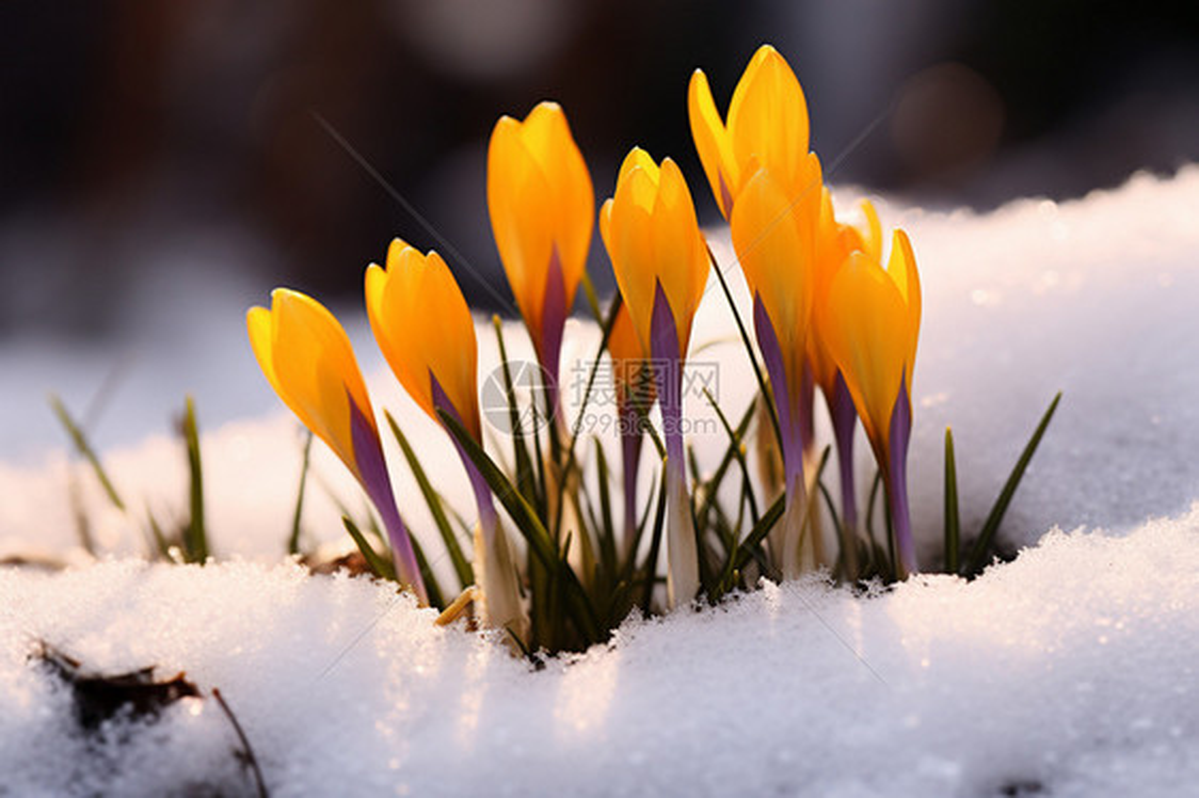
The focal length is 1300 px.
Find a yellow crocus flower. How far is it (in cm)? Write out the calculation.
Location: (660, 321)
Edge pixels: (643, 150), (685, 602)
Apparent size = sqrt((685 - 643)**2 + (602 - 150)**2) = 454 px
Actual size ~ 8.5 cm
Depth = focal length * actual size / apparent size = 1300 * 8.5 / 454 = 24.3 cm
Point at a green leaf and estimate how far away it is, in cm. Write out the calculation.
Location: (528, 528)
Edge pixels: (442, 410), (600, 636)
Apparent size = sqrt((600 - 442)**2 + (636 - 410)**2) = 276 px
Actual size ~ 5.5 cm
Depth = focal length * actual size / apparent size = 1300 * 5.5 / 276 = 25.9 cm
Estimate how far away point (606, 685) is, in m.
0.23
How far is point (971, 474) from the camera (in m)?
0.32
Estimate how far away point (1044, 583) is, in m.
0.25
